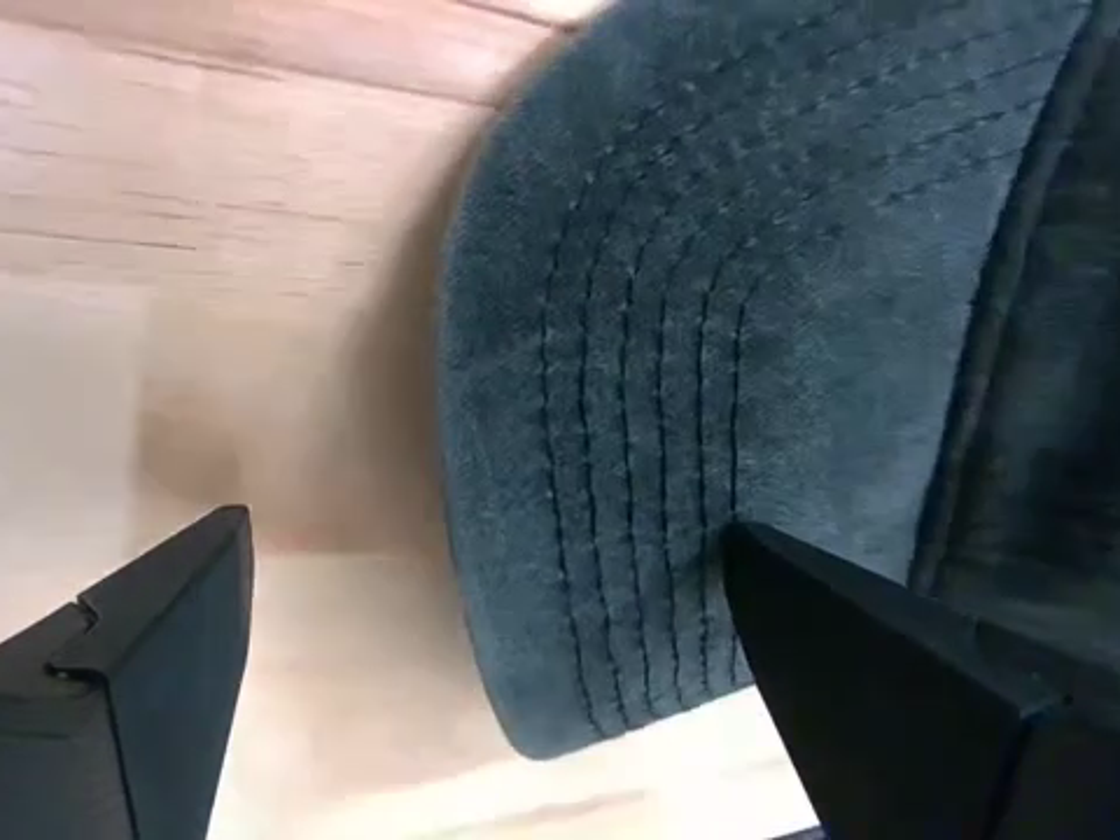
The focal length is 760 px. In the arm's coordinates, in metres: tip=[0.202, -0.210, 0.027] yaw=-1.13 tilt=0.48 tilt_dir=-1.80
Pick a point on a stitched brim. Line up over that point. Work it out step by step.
Stitched brim: at (621, 397)
Where the gripper would land: (495, 500)
Gap right in the picture ≈ 0.022 m
Gap up in the picture ≈ 0.014 m
Picture right, in the arm's axes = (cos(yaw), sin(yaw)) = (cos(-1.13), sin(-1.13)) = (0.427, -0.904)
Picture up, in the arm's axes = (-sin(yaw), cos(yaw)) = (0.904, 0.427)
Move = gap right × picture right + gap up × picture up = 0.022 × (0.427, -0.904) + 0.014 × (0.904, 0.427) = (0.022, -0.014) m
Goal = tip + move = (0.202, -0.210) + (0.022, -0.014) = (0.224, -0.224) m
Distance to move = √(0.022² + (-0.014)²) = 0.026 m
Lined up to begin with (within 0.02 m)? 0.026 ≥ 0.02, so no
